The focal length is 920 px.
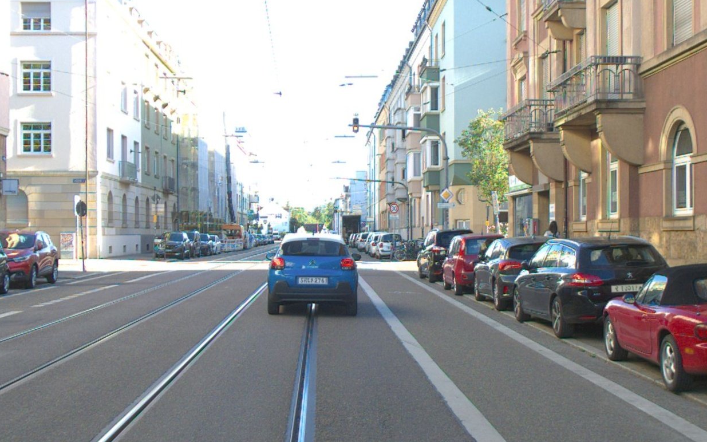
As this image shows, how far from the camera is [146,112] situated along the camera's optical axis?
220ft

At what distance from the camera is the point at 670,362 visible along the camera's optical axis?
986 centimetres

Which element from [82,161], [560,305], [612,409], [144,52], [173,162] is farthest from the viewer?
[173,162]

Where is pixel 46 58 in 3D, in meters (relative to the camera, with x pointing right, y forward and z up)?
(-17.18, 51.58, 8.65)

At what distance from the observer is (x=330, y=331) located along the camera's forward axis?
14305mm

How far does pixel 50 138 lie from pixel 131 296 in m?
32.7

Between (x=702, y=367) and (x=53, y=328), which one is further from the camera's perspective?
(x=53, y=328)

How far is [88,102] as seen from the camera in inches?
2031

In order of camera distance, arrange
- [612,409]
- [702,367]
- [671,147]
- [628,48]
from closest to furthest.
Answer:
[612,409] → [702,367] → [671,147] → [628,48]

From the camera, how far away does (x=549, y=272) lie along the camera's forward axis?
1520 cm

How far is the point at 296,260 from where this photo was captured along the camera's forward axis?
16511mm

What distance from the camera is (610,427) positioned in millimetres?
7651

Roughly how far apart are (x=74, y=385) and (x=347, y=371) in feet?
9.41

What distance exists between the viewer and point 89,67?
51.7 m

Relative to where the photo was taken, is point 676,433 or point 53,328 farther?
point 53,328

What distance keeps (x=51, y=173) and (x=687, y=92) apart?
131ft

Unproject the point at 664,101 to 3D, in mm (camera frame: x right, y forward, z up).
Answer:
(6887, 20551, 2512)

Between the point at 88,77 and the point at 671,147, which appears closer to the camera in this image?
the point at 671,147

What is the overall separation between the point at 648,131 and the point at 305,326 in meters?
10.7

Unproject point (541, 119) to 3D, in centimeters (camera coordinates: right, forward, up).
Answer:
(631, 3119, 324)

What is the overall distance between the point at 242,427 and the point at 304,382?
91.1 inches

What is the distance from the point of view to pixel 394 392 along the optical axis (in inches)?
351

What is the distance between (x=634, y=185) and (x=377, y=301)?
6774mm
